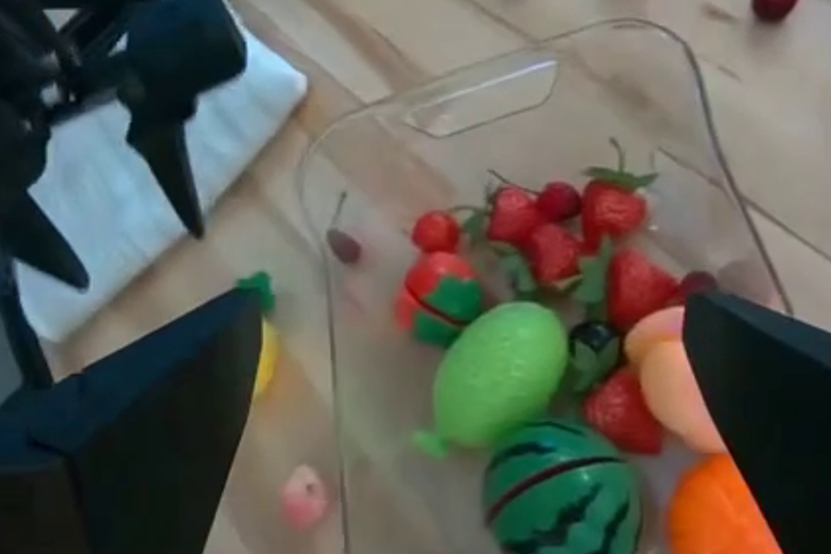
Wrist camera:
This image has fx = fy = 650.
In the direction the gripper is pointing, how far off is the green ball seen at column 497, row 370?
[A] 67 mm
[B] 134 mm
[B] 134 mm
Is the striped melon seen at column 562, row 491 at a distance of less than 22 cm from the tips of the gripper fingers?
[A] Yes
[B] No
[A] Yes
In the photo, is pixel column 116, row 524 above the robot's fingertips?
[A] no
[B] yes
[A] no
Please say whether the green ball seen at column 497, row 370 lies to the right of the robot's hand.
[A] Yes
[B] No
[A] Yes
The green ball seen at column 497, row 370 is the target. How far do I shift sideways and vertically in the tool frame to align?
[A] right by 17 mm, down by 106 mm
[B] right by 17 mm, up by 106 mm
[A] right by 17 mm, down by 106 mm
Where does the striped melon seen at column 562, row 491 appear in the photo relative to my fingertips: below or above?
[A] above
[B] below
[B] below
